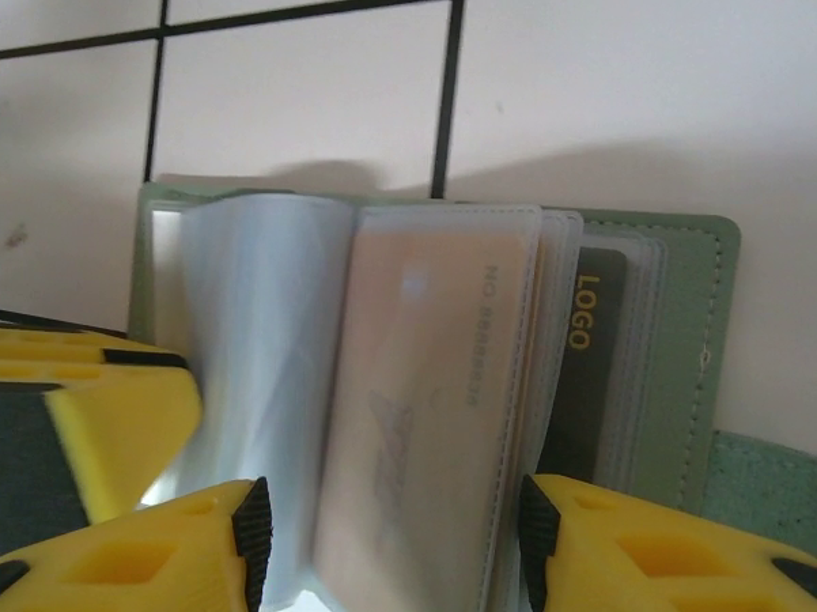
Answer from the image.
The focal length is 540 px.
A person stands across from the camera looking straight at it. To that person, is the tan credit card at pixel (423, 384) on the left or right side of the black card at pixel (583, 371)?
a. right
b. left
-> a. right
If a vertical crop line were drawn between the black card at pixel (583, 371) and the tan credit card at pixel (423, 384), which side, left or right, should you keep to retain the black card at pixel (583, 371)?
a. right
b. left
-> a. right
